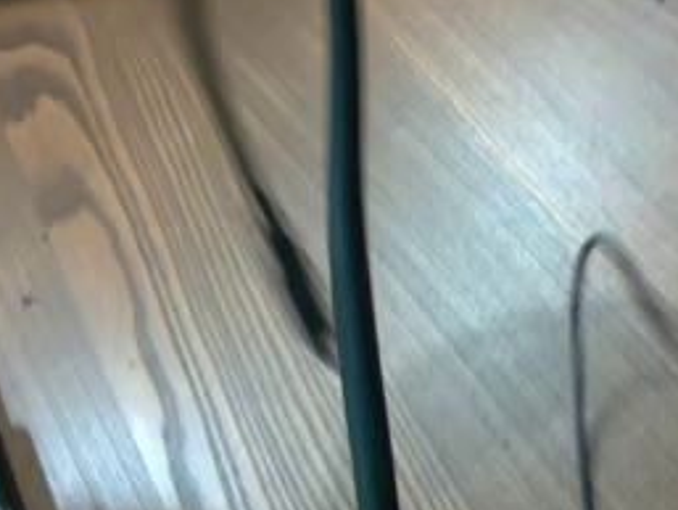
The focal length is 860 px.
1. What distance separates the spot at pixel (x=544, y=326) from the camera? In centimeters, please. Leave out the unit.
44.6
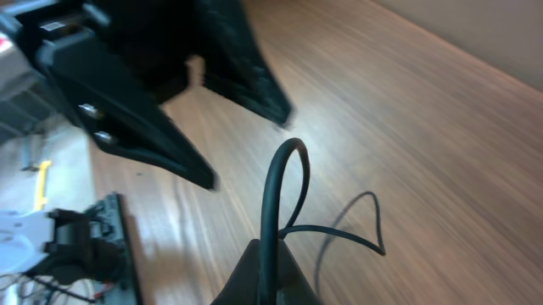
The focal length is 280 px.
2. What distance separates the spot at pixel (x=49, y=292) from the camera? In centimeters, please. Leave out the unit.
38.5
